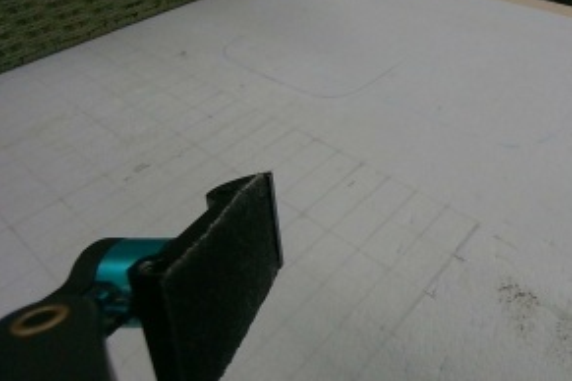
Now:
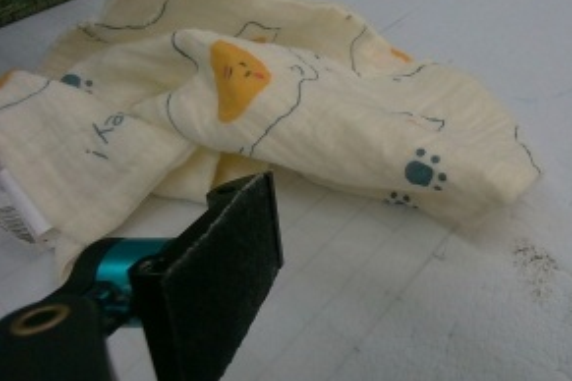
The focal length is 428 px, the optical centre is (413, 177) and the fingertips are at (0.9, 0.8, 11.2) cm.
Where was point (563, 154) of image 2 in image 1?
[543, 197]
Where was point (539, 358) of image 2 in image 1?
out of view
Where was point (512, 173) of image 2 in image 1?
[496, 215]
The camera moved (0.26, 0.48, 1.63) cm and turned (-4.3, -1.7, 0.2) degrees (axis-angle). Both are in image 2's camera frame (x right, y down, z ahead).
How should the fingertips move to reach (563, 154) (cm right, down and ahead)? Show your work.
Same point in image 1: (543, 197)
Lens distortion: small, but the shift is too small to rely on once the turn is undone
Depth by eye: about 20.9 cm
Right of the camera = (x - centre x) * depth / focal length = (563 - 413) * 20.9 / 428 = 7.3 cm
Down from the camera = (y - centre y) * depth / focal length = (154 - 177) * 20.9 / 428 = -1.1 cm
From the fingertips = (right, down, depth) - fingertips = (7.3, -1.1, 20.9) - (0.9, 0.8, 11.2) = (6.4, -1.9, 9.7) cm
Between the fingers? no
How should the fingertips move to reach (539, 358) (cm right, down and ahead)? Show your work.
Same point in image 1: out of view, so can't triangulate
Depth by eye: about 14.5 cm
Right of the camera = (x - centre x) * depth / focal length = (539 - 413) * 14.5 / 428 = 4.3 cm
Down from the camera = (y - centre y) * depth / focal length = (358 - 177) * 14.5 / 428 = 6.1 cm
From the fingertips = (right, down, depth) - fingertips = (4.3, 6.1, 14.5) - (0.9, 0.8, 11.2) = (3.4, 5.3, 3.3) cm
Between the fingers? no
